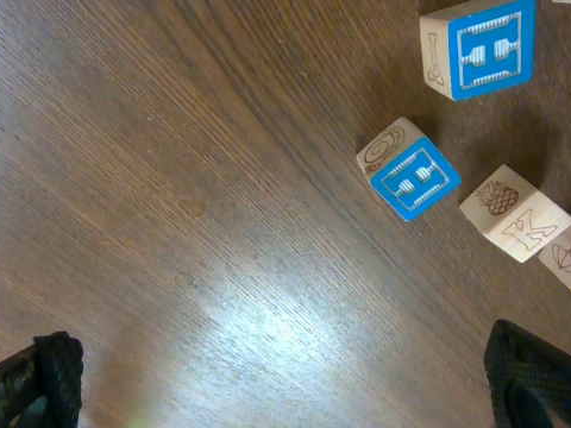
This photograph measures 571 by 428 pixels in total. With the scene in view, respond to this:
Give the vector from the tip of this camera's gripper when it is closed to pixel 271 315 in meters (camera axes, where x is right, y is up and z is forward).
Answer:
(-0.004, -0.031, 0.152)

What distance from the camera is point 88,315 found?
24.3 cm

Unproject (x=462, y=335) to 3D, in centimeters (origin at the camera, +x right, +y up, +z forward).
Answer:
(11.8, -8.1, 26.0)

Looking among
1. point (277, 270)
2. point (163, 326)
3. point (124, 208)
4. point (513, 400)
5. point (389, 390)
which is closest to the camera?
point (513, 400)

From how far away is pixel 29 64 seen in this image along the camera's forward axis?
0.168 meters

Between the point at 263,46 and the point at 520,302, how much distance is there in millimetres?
219

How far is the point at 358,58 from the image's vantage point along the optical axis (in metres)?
0.171

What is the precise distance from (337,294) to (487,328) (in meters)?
0.106

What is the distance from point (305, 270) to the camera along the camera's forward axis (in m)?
0.229

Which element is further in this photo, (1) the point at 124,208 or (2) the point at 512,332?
(1) the point at 124,208

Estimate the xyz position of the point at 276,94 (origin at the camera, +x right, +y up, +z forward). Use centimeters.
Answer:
(-0.4, 5.5, 17.8)

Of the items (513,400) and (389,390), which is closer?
(513,400)

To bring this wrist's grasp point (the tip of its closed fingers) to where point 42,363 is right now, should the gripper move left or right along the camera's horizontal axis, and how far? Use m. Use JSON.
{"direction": "left", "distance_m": 0.044}

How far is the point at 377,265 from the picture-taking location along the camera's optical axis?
0.229 meters

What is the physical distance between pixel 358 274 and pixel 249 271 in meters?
0.065

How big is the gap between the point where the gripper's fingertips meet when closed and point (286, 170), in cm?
11.6

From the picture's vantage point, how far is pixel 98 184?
198mm

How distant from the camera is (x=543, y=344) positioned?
0.074 m

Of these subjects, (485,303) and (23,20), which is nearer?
(23,20)

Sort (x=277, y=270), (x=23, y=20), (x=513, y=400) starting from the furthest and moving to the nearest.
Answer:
1. (x=277, y=270)
2. (x=23, y=20)
3. (x=513, y=400)

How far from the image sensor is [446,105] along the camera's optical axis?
0.601 ft

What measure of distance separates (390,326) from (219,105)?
176 mm

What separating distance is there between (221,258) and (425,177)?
11.9 cm

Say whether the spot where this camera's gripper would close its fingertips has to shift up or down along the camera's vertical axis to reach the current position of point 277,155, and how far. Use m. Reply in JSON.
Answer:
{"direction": "up", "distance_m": 0.063}

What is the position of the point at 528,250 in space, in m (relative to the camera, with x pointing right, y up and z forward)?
(0.117, -0.017, 0.189)

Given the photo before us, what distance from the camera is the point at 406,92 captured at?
0.588 feet

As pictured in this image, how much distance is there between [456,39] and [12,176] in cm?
21.4
